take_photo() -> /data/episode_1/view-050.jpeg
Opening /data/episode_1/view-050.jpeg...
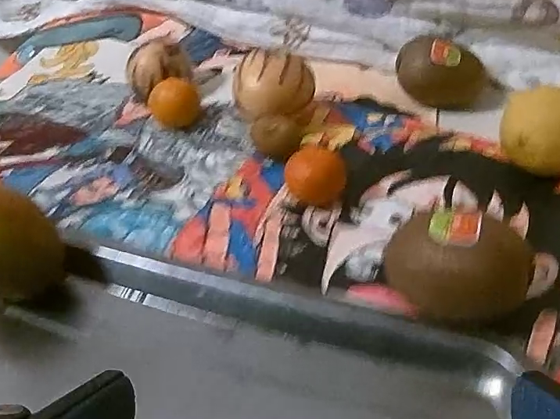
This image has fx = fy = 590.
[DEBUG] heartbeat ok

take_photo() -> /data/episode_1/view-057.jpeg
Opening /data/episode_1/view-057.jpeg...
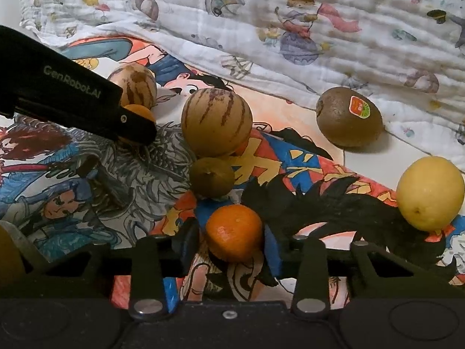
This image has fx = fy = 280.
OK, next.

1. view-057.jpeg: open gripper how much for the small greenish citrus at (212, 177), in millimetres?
29 millimeters
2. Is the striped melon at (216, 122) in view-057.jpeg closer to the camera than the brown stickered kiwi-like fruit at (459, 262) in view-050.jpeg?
Yes
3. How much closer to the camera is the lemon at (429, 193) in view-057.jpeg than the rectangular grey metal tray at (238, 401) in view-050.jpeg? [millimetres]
71 millimeters
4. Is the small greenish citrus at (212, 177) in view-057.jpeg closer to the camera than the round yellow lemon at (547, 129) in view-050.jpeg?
Yes
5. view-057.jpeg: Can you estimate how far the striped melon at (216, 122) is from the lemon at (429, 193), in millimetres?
156 millimeters
